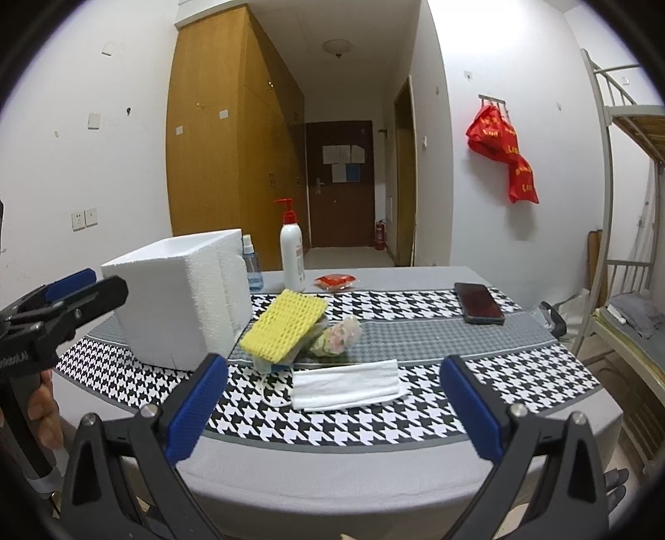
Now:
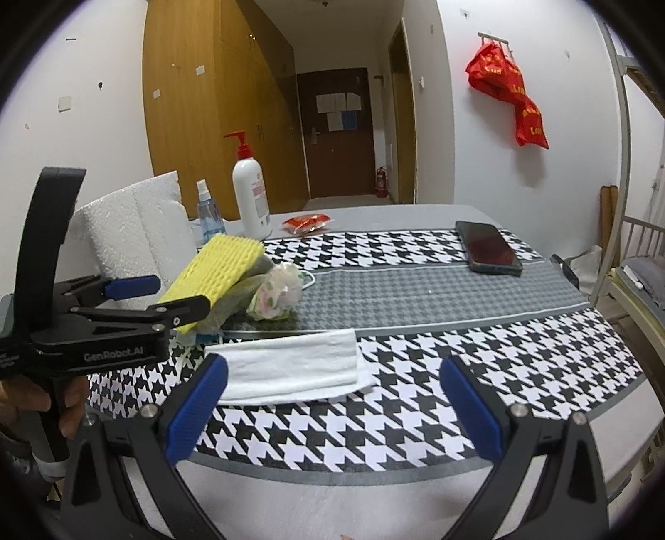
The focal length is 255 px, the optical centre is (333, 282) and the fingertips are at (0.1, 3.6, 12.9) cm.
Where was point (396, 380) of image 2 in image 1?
[422, 391]
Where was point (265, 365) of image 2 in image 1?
[339, 383]
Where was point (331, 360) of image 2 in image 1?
[383, 379]
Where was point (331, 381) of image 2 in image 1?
[383, 392]
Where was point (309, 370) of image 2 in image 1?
[369, 385]
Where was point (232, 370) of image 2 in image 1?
[315, 387]
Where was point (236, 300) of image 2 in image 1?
[305, 341]
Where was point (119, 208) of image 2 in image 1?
[207, 259]
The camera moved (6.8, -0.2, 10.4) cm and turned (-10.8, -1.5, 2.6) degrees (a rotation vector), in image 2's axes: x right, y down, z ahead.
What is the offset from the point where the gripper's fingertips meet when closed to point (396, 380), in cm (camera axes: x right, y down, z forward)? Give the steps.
Same point in image 1: (422, 391)
Lens distortion: too large to triangulate
Depth ≈ 17.2 cm
Right of the camera ≈ 4.6 cm
Down from the camera ≈ 7.2 cm
From the fingertips = (right, down, depth) - fingertips = (4.6, 7.2, 17.2) - (0.1, 3.6, 12.9) = (4.5, 3.6, 4.3) cm
Would closing now pinch that exact spot? no
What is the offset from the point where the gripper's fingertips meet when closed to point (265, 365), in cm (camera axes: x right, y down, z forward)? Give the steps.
Same point in image 1: (339, 383)
Lens distortion: too large to triangulate
Depth ≈ 17.4 cm
Right of the camera ≈ -4.9 cm
Down from the camera ≈ 6.0 cm
From the fingertips = (right, down, depth) - fingertips = (-4.9, 6.0, 17.4) - (0.1, 3.6, 12.9) = (-5.0, 2.4, 4.5) cm
Would closing now pinch that exact spot? no
